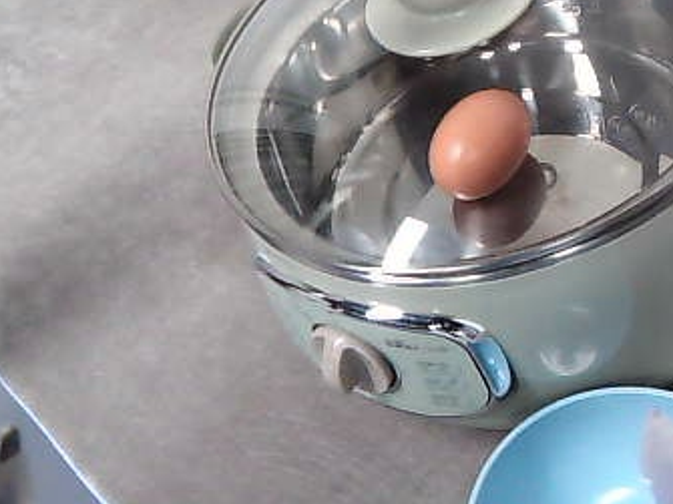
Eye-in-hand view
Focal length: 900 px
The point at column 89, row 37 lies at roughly 76 cm from the camera.
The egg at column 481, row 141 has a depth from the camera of 42 cm.
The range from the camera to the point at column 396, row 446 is 44 cm.
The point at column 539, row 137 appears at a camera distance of 48 cm.
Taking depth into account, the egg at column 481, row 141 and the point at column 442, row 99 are 8 cm apart.
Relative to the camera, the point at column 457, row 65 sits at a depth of 48 cm.
